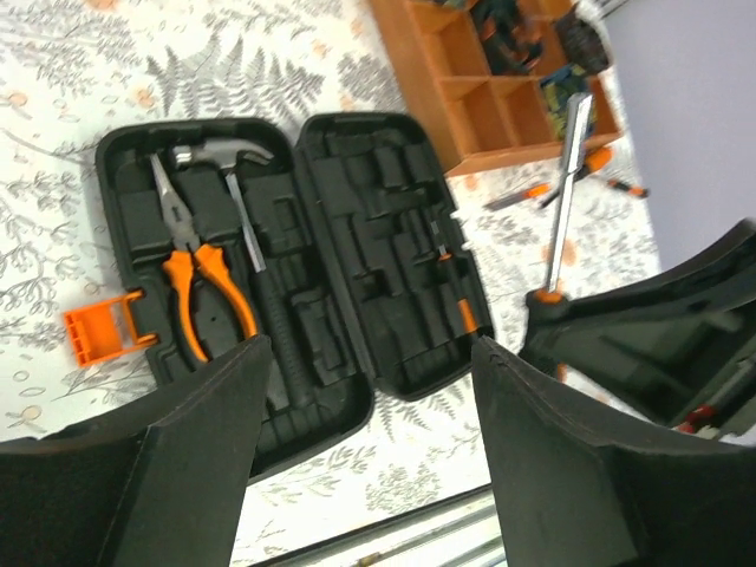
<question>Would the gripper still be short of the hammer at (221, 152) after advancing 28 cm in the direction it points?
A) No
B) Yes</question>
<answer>A</answer>
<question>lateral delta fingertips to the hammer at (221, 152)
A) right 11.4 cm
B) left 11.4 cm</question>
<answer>B</answer>
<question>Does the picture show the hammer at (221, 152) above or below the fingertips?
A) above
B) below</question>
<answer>A</answer>
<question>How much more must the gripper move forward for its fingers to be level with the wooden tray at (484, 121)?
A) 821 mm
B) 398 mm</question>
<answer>B</answer>
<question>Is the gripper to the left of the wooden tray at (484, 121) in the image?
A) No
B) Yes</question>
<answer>B</answer>
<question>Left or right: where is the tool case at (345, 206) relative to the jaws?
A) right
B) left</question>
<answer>B</answer>
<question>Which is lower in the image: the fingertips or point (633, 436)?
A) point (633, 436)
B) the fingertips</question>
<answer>A</answer>
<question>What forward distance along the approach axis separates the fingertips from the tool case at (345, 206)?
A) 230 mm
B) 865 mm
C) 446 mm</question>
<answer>A</answer>
